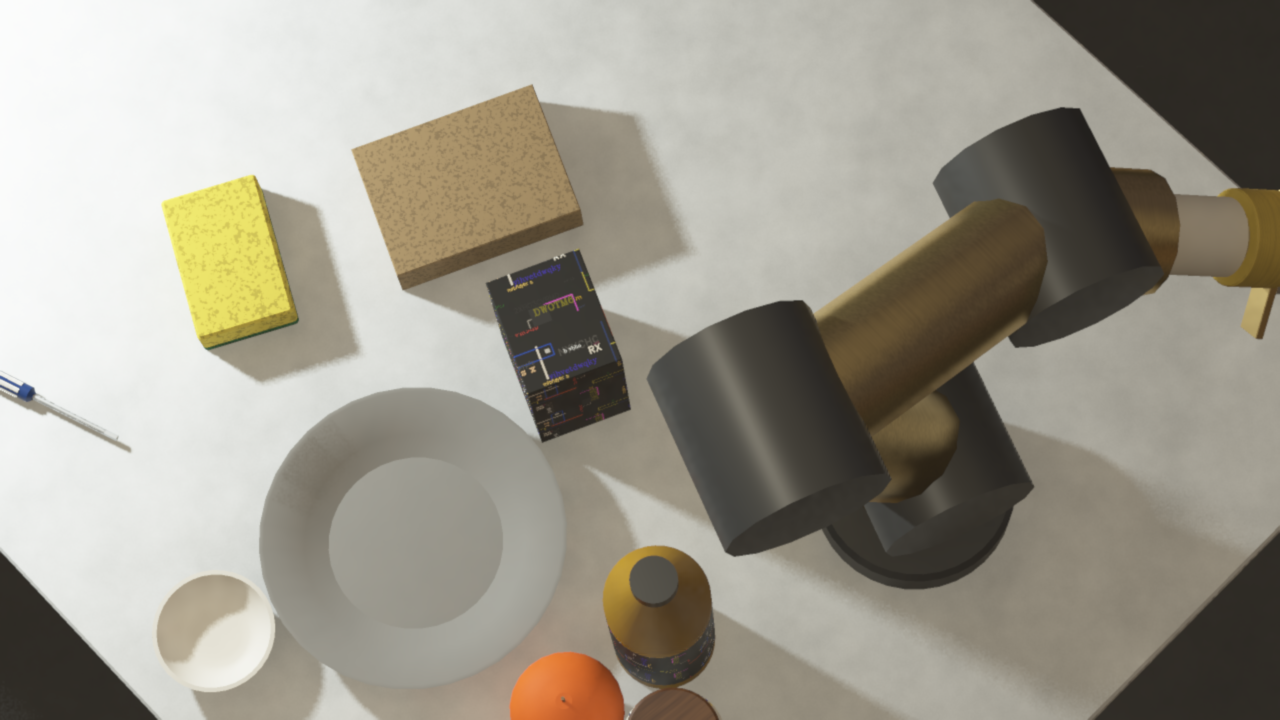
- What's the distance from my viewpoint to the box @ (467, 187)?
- 2.1 metres
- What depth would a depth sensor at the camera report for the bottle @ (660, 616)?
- 1.9 metres
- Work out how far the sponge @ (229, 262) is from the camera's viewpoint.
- 2.1 metres
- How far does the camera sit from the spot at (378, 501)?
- 2.1 metres
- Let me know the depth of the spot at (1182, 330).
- 2.1 metres
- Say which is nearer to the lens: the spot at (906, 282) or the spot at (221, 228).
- the spot at (906, 282)
